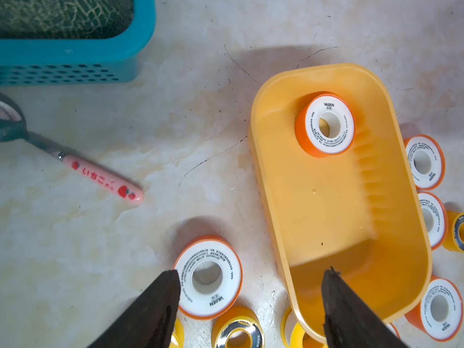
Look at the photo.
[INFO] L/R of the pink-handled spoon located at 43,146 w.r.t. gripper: left
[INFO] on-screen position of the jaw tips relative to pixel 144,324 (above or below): above
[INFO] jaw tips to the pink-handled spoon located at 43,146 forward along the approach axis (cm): 12.3
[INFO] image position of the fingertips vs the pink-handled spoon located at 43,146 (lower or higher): lower
